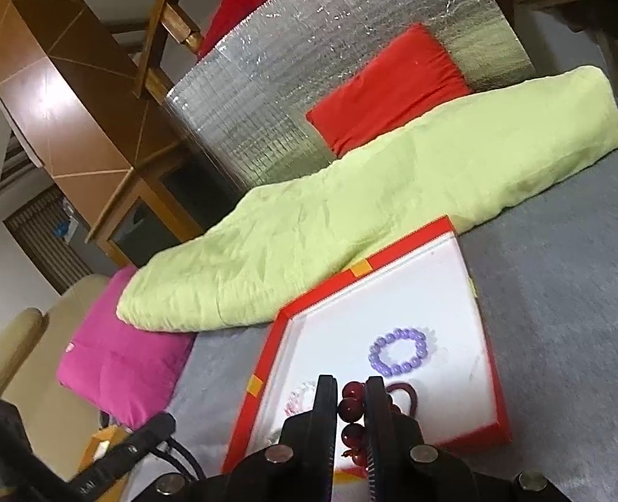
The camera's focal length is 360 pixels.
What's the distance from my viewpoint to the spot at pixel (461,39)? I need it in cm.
72.6 cm.
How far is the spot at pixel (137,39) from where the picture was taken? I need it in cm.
301.1 cm.
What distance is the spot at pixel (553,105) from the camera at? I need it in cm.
30.5 cm.
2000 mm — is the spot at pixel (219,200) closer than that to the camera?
Yes.
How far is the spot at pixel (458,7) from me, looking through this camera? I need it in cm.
67.6 cm.
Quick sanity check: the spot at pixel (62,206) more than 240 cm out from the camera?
Yes.
